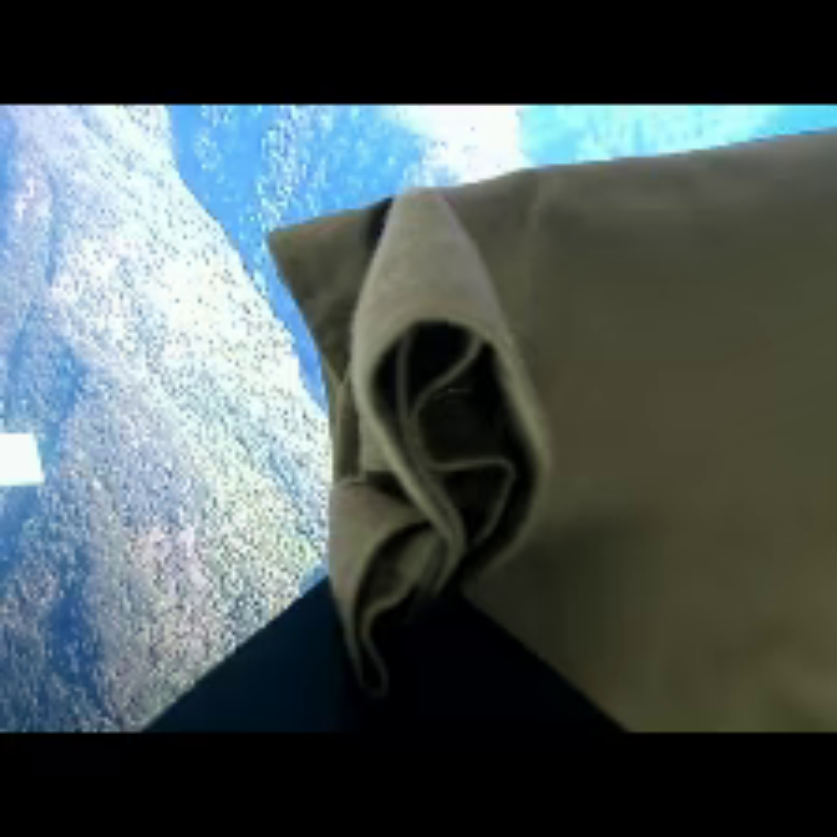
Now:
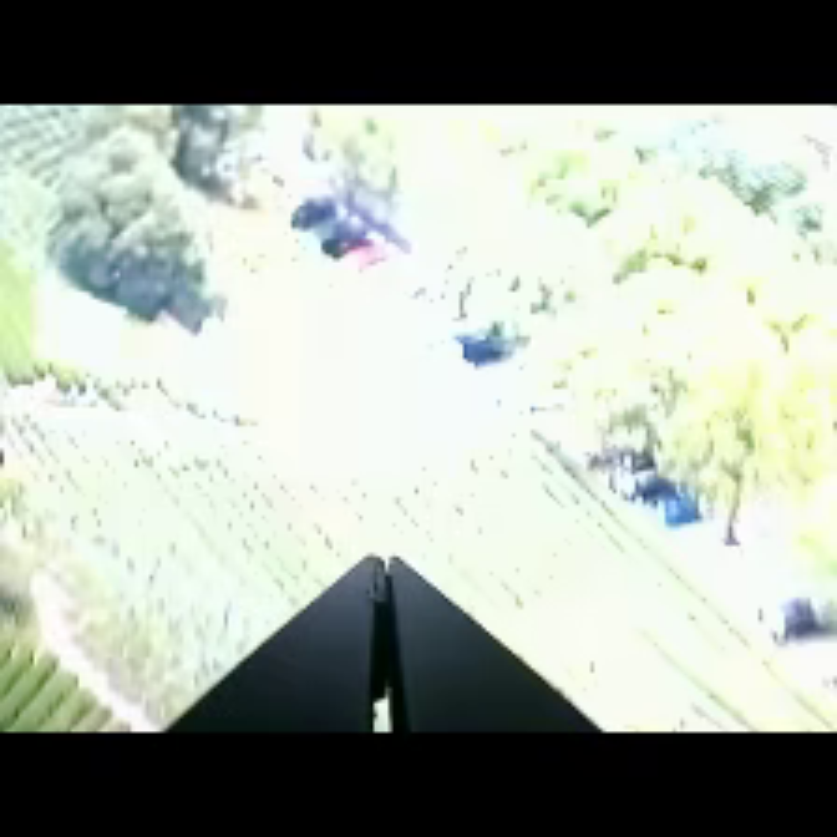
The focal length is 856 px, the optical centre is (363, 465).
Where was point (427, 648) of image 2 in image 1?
on the gripper
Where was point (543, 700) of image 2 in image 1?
on the gripper
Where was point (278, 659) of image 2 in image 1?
on the gripper
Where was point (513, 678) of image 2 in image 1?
on the gripper
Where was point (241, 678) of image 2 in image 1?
on the gripper
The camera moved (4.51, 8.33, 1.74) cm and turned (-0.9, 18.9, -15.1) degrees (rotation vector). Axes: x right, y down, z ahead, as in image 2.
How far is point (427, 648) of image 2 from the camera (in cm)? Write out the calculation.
In image 1: it moves with the camera, so can't triangulate
Estimated depth ≈ 12.2 cm
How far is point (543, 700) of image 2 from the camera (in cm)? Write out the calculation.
In image 1: it moves with the camera, so can't triangulate
Estimated depth ≈ 10.7 cm
